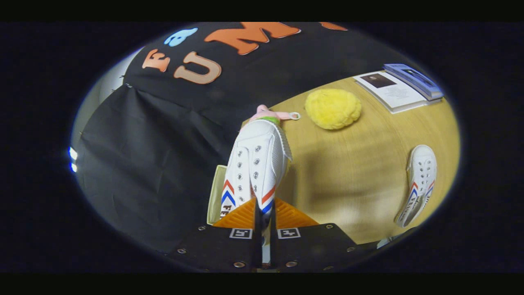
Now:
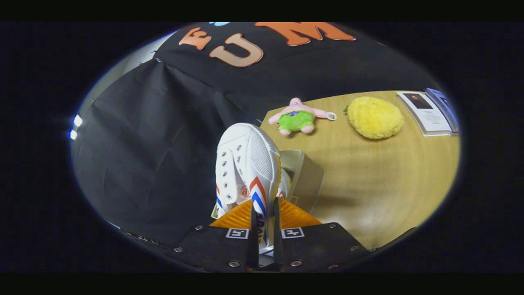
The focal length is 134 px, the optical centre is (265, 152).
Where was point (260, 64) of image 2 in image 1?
[221, 78]
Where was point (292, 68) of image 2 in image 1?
[253, 77]
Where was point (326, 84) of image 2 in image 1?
[289, 85]
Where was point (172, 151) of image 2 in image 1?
[164, 174]
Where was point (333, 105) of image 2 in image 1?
[295, 104]
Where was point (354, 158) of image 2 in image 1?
[321, 150]
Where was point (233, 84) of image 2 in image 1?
[205, 102]
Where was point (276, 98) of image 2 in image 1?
[247, 108]
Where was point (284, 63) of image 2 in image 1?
[245, 74]
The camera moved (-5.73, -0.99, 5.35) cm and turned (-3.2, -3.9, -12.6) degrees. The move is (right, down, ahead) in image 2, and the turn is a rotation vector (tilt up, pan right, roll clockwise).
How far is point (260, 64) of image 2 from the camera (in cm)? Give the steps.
Same point in image 1: (221, 78)
Lens distortion: too large to triangulate
Depth: about 60.3 cm
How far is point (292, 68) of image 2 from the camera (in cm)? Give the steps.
Same point in image 1: (253, 77)
Lens distortion: too large to triangulate
Depth: about 57.9 cm
